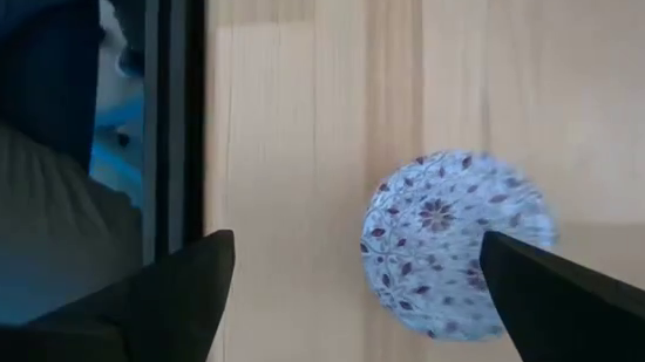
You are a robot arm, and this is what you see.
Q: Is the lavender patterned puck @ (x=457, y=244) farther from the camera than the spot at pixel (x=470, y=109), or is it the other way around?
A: The more distant is the spot at pixel (x=470, y=109).
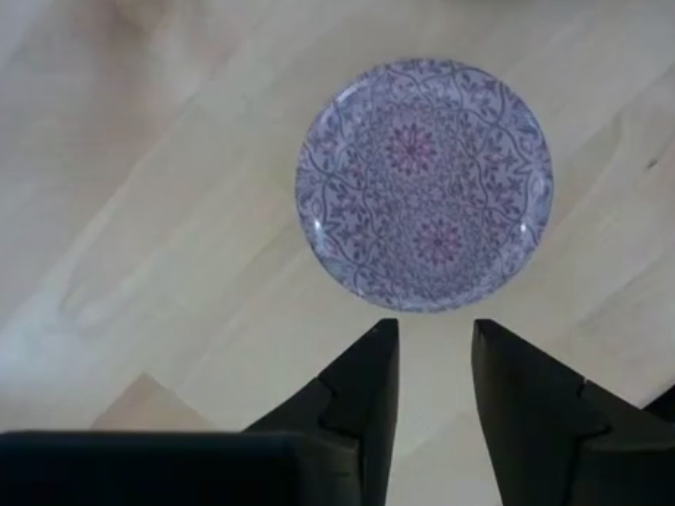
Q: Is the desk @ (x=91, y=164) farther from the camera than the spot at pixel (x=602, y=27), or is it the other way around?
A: The more distant is the desk @ (x=91, y=164).
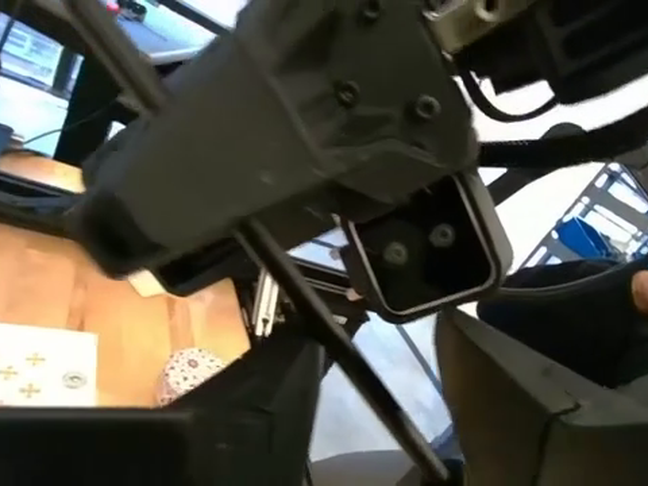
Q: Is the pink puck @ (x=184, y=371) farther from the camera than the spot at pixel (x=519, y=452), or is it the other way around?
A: The more distant is the pink puck @ (x=184, y=371).
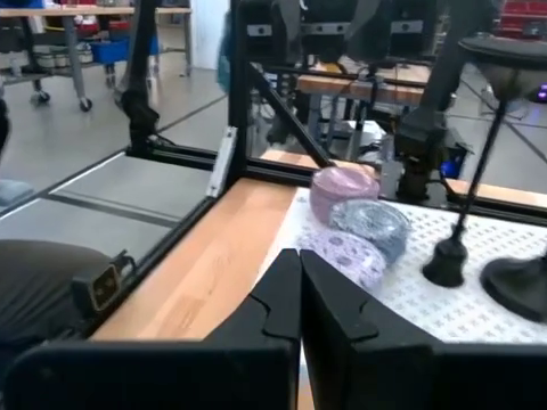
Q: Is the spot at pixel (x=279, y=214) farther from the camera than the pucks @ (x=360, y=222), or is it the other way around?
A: The more distant is the spot at pixel (x=279, y=214).
